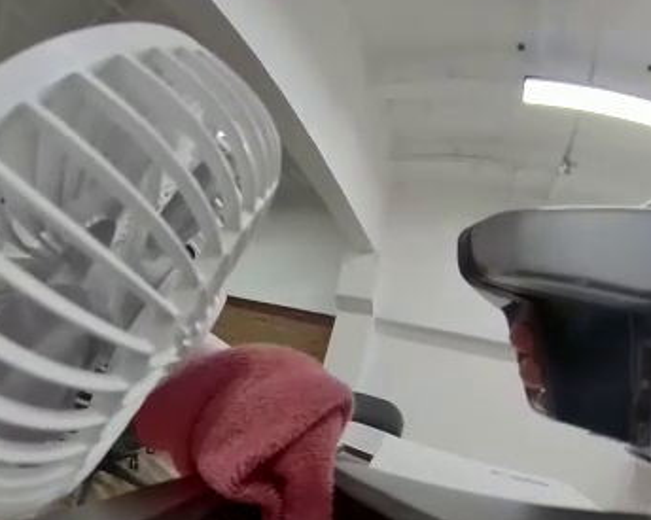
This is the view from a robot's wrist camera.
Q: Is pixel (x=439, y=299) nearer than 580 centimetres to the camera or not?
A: Yes
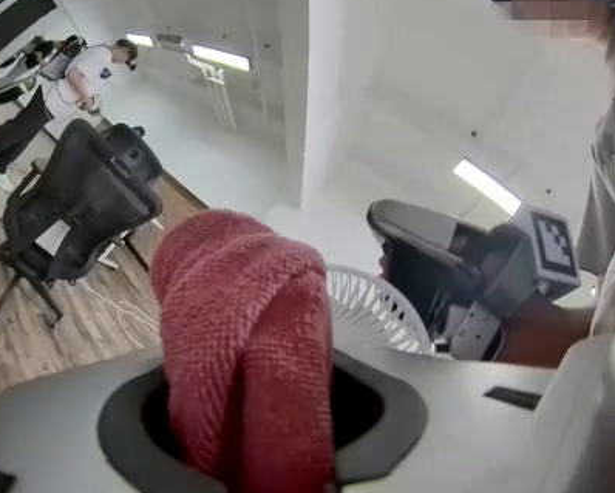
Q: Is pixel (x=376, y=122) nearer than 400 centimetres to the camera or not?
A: Yes
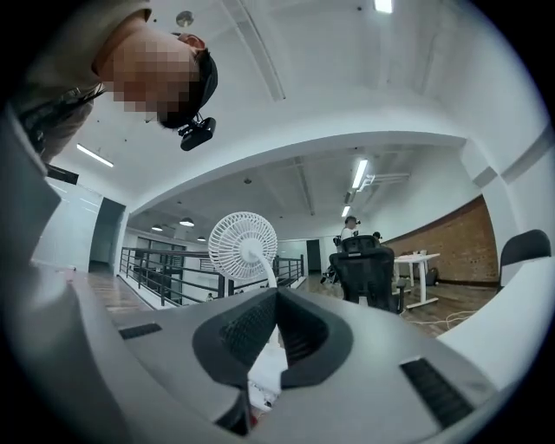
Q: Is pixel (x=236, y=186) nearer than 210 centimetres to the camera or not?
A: No
